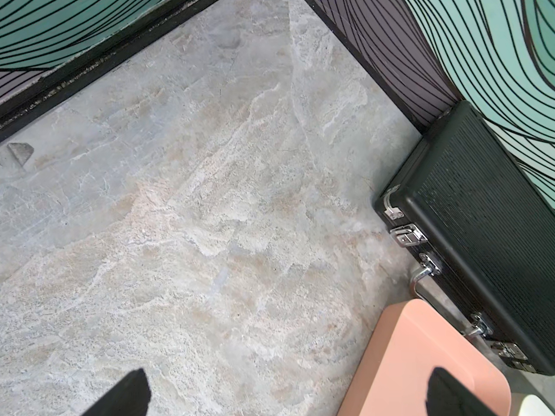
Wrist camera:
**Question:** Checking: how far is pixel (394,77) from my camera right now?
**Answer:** 46.2 centimeters

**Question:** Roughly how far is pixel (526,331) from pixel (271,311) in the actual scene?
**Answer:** 31.1 centimeters

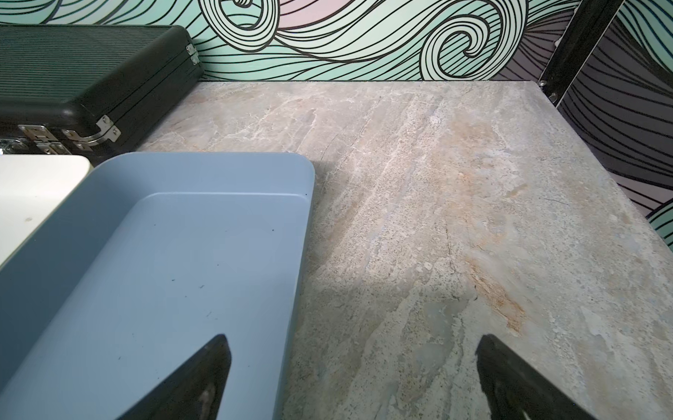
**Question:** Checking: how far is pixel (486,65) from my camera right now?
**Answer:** 38.3 centimeters

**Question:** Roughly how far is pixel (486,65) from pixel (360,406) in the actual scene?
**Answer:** 45.8 centimeters

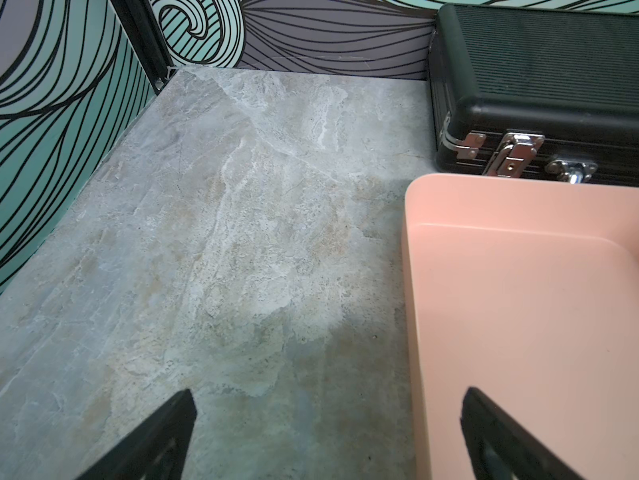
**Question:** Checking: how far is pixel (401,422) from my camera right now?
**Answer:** 14.3 centimeters

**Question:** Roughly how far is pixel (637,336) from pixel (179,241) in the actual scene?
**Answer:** 31.9 centimeters

